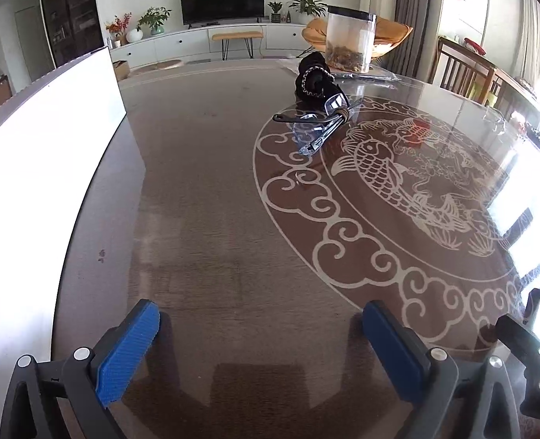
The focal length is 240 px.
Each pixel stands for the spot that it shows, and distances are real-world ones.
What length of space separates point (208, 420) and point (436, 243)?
0.578ft

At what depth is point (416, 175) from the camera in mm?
189

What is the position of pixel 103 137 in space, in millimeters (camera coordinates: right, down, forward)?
(-171, -88, 196)

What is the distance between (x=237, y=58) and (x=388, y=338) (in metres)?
2.82

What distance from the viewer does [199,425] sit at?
0.249 ft

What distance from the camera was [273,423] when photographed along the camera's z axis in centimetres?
7.9

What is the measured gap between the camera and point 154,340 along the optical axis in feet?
0.33

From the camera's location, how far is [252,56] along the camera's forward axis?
7.261ft

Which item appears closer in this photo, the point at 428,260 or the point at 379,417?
the point at 379,417

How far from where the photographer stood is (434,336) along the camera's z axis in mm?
102

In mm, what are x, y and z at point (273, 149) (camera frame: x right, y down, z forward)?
(3, -59, 198)

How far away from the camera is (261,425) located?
78 millimetres

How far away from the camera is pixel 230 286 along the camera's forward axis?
0.12 meters

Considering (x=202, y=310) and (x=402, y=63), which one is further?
(x=402, y=63)

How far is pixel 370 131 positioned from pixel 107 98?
291 mm

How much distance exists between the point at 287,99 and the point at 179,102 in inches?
5.34

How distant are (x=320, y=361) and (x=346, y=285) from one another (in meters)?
0.04

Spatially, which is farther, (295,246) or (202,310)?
(295,246)

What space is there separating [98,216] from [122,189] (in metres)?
0.03

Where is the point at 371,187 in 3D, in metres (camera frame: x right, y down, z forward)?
(0.078, -0.025, 0.173)

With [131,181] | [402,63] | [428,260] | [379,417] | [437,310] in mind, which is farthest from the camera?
[402,63]

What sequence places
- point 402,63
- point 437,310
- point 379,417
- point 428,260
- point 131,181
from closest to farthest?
point 379,417 < point 437,310 < point 428,260 < point 131,181 < point 402,63

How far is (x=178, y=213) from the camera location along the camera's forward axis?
15.2 centimetres
